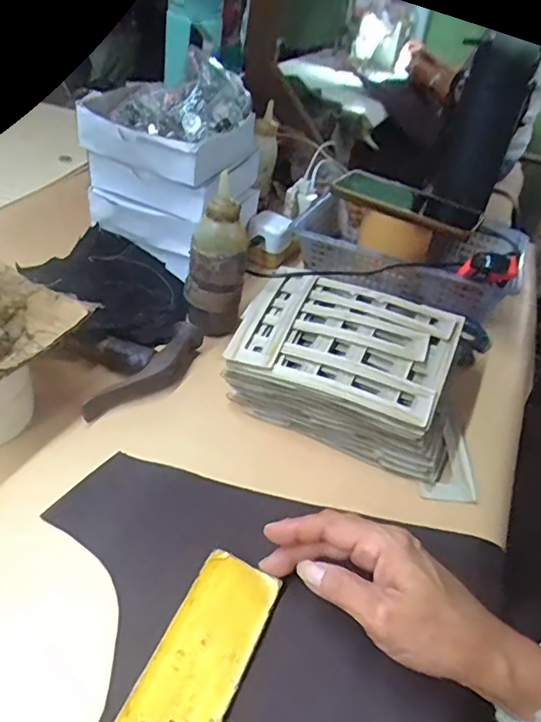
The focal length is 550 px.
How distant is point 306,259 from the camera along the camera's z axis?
616 millimetres

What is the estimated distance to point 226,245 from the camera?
464 mm

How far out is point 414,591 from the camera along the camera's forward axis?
28.0 centimetres

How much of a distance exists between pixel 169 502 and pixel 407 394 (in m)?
0.189

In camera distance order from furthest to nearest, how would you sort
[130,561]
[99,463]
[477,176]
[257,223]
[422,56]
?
[422,56], [477,176], [257,223], [99,463], [130,561]

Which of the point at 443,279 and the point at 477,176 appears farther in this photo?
the point at 477,176

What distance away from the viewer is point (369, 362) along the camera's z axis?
0.438 m

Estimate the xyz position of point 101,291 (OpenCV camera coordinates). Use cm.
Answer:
(-16.4, -6.7, 53.2)

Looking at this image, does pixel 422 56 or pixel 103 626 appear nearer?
pixel 103 626

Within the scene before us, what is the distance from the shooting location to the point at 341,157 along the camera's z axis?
4.689 ft

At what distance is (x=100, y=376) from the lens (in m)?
0.454

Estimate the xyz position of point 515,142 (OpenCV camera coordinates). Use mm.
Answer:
(679, -604, 1518)

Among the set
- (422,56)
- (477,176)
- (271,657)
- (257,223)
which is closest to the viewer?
(271,657)

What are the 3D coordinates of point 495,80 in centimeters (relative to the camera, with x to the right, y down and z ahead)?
(23.8, -29.6, 57.9)

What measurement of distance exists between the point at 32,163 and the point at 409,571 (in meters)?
0.736

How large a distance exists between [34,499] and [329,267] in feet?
1.262

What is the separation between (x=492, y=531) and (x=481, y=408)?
13.9cm

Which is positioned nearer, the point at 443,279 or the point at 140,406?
the point at 140,406

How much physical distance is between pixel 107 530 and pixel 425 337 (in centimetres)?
29.0

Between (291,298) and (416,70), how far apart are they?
154.8 centimetres

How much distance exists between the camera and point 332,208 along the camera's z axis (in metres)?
0.719

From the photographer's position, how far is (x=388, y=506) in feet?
1.274

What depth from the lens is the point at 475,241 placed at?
65.1cm
